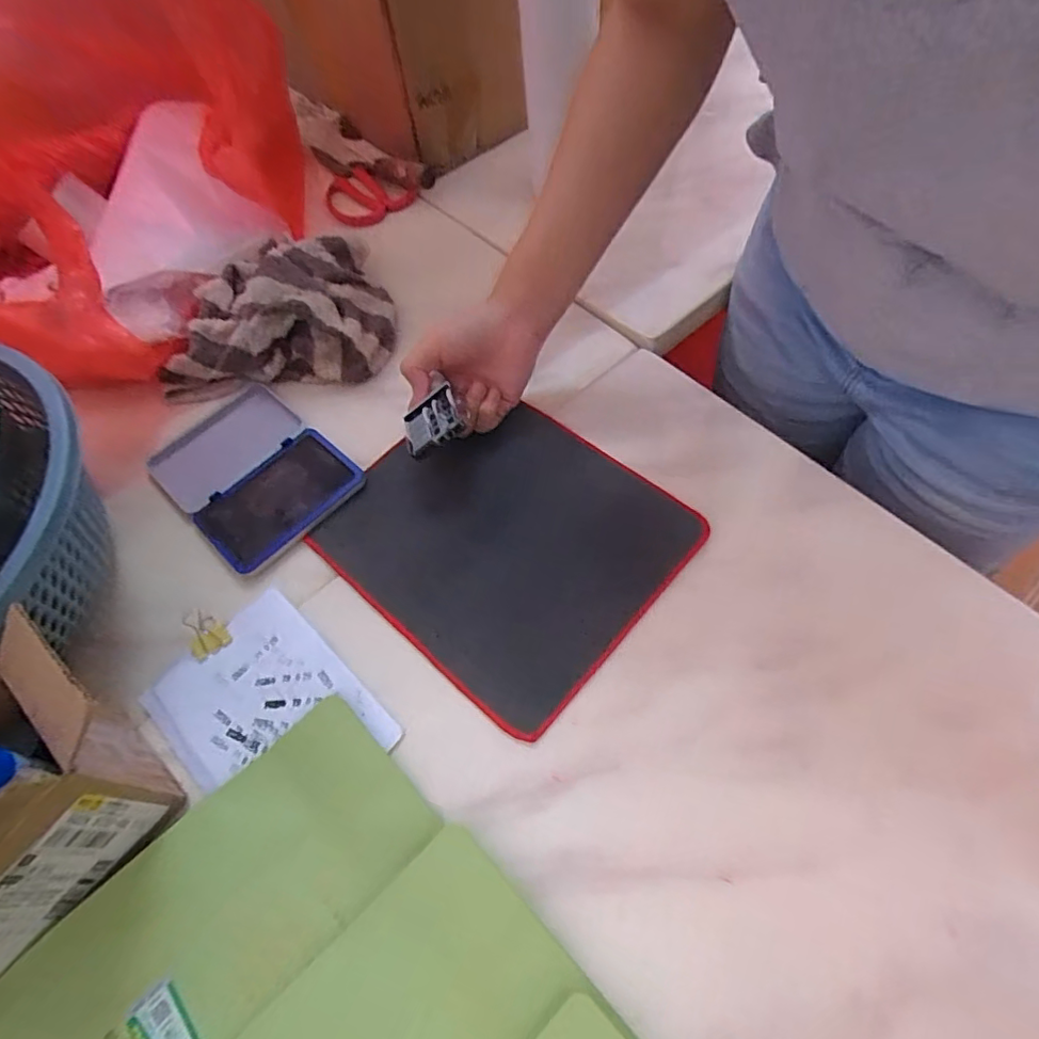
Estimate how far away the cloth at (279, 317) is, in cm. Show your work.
Edges: (163, 367), (396, 344)
Physical span ≈ 22.0 cm
Span in the image = √((396 − 163)² + (367 − 344)²) = 234 px
Focal length ≈ 620 px
Depth = focal length × physical span ÷ span in the image = 620 × 22.0 ÷ 234 = 58.3 cm
